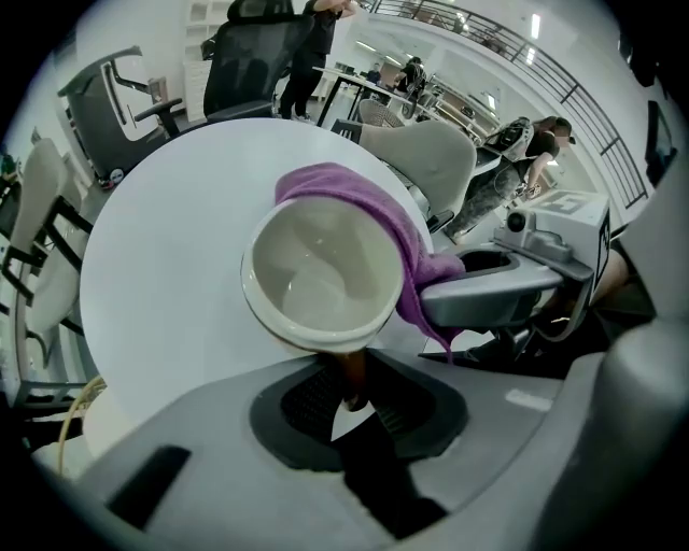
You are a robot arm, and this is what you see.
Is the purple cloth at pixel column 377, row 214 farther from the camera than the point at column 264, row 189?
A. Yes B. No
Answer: B
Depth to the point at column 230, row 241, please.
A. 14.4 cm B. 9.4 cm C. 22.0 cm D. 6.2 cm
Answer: A
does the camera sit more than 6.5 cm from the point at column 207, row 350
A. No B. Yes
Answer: B
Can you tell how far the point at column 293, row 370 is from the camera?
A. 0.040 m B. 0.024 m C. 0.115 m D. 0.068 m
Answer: D
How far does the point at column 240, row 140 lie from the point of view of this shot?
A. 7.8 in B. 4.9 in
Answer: A
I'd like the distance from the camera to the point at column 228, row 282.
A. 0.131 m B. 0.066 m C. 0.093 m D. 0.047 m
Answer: A
